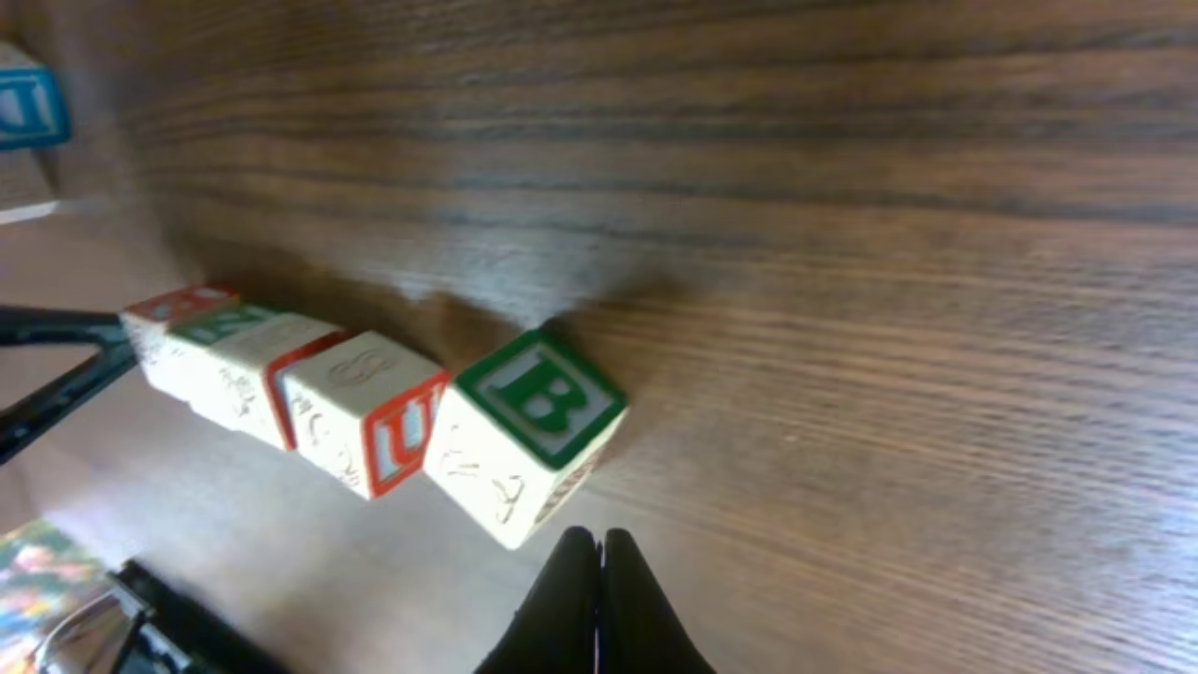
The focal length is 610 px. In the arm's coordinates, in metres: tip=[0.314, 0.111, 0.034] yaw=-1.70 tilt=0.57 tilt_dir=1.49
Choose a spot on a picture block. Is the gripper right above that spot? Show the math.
Picture block: pixel (530, 414)
Spot straight below the gripper: (705, 425)
Gap right in the image ≈ -0.029 m
Gap up in the image ≈ 0.004 m
Image right, in the arm's axes = (cos(yaw), sin(yaw)) = (cos(-1.70), sin(-1.70)) = (-0.129, -0.992)
Image up, in the arm's axes = (-sin(yaw), cos(yaw)) = (0.992, -0.129)
Move = gap right * image right + gap up * image up = -0.029 * (-0.129, -0.992) + 0.004 * (0.992, -0.129) = (0.008, 0.028) m
Target = tip + move = (0.314, 0.111) + (0.008, 0.028) = (0.322, 0.139) m
Length of the move = sqrt(0.008^2 + 0.028^2) = 0.029 m
Lined up (within 0.02 m)? 0.029 >= 0.02, so no
